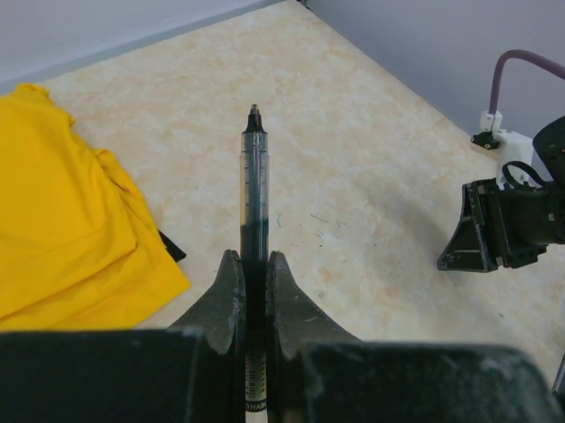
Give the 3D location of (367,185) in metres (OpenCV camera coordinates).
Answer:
(0.119, -0.037, 0.557)

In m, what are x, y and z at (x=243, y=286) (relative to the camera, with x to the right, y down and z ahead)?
(-0.011, 0.021, 0.107)

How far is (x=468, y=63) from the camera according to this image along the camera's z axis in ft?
2.310

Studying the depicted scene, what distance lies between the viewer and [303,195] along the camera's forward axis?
508 mm

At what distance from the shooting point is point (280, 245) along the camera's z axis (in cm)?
45.8

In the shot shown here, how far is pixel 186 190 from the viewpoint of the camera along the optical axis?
0.458 m

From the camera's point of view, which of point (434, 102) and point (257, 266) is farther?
point (434, 102)

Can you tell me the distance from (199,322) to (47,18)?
55.0cm

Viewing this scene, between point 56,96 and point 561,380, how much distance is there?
0.711 meters

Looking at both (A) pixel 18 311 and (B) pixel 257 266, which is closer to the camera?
(B) pixel 257 266

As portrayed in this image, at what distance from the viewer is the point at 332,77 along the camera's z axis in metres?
0.673

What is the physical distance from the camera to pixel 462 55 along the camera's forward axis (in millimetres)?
705

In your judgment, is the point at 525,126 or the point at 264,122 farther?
the point at 525,126

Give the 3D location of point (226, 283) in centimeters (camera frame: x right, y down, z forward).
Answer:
(-1.6, 2.0, 10.8)

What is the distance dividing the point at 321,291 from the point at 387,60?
0.559 metres

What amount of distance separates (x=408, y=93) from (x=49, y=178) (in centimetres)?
60.4

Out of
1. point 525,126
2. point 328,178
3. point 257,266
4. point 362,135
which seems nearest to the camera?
point 257,266

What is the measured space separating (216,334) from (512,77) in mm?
763

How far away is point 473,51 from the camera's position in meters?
0.691

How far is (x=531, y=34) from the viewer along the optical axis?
0.627 metres

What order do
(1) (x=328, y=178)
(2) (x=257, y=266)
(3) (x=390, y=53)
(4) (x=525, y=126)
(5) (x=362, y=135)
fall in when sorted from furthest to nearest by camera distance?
(3) (x=390, y=53) → (4) (x=525, y=126) → (5) (x=362, y=135) → (1) (x=328, y=178) → (2) (x=257, y=266)

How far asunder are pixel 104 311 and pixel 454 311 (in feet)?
1.309

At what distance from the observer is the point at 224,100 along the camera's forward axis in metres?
0.561
